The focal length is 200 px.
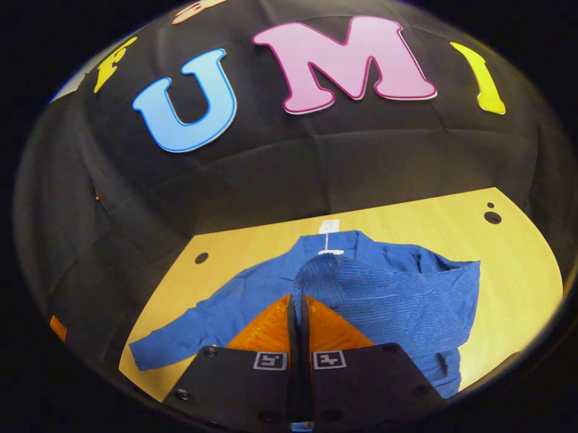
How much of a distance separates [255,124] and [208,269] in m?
0.46

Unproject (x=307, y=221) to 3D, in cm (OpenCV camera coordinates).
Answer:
(5.4, 1.5, 56.5)

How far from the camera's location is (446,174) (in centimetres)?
38.7

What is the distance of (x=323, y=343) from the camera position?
75mm

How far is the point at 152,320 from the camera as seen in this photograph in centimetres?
36.9

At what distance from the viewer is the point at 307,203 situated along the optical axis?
0.54m

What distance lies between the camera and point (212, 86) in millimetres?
327

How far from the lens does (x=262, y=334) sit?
0.281 ft

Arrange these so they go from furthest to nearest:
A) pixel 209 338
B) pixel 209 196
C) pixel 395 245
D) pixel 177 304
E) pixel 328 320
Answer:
1. pixel 209 196
2. pixel 177 304
3. pixel 395 245
4. pixel 209 338
5. pixel 328 320

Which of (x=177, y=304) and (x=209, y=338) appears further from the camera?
(x=177, y=304)

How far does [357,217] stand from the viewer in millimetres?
501

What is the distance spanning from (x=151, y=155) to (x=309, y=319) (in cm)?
64.1

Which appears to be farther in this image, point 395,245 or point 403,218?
point 403,218

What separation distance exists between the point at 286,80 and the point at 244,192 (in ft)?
1.17

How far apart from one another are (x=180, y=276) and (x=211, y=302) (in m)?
0.22

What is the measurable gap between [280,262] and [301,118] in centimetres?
37.6

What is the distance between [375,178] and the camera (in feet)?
1.46

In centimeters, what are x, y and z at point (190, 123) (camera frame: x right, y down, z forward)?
(-25.4, -27.5, 39.5)

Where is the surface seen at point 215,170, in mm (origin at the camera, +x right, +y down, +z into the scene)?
(-203, -145, 489)

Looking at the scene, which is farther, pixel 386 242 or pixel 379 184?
pixel 379 184

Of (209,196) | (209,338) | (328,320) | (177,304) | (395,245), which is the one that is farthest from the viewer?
(209,196)

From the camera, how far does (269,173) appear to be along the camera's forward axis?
0.48 metres

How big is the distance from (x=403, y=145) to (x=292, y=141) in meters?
0.27
